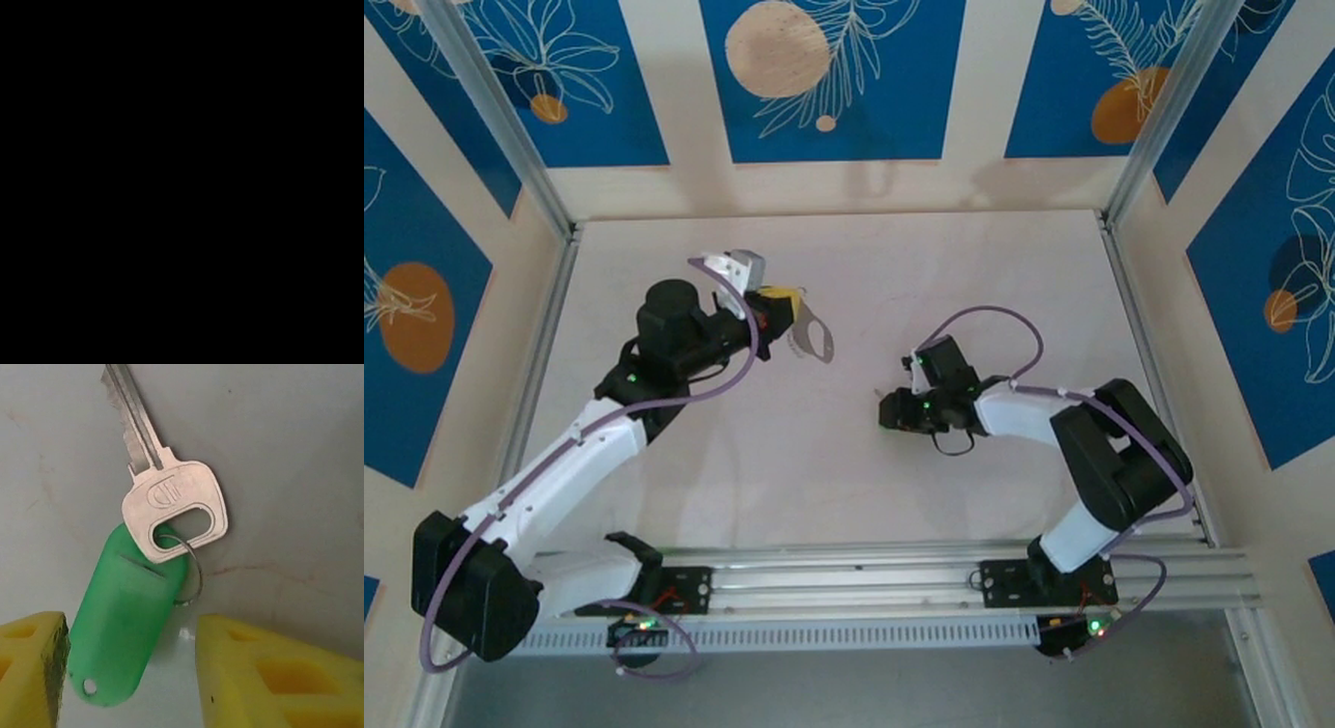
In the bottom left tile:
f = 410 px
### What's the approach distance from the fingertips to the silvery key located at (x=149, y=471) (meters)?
0.021 m

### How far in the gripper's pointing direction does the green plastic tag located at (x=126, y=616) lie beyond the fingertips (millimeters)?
6 mm

